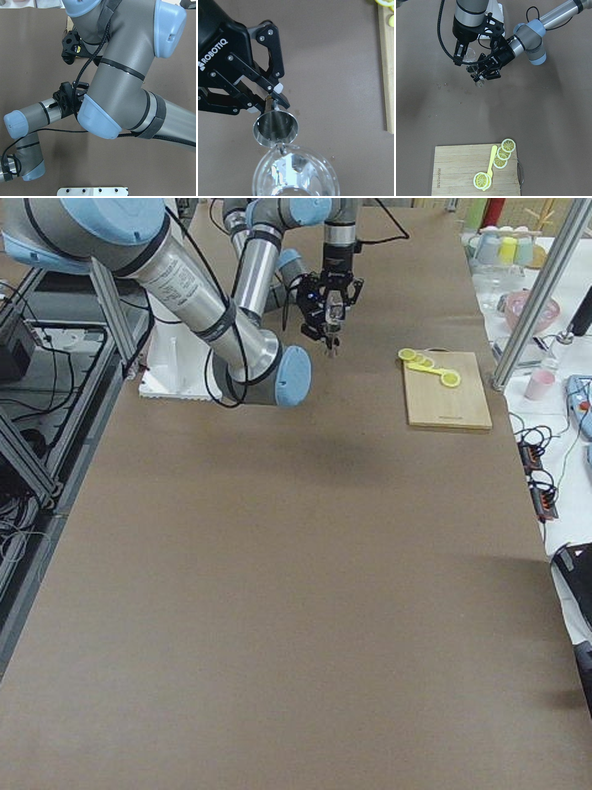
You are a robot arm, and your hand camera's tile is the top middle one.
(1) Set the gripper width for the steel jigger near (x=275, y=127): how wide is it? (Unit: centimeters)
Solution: 4.7 cm.
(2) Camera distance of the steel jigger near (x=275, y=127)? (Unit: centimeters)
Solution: 21.0 cm.
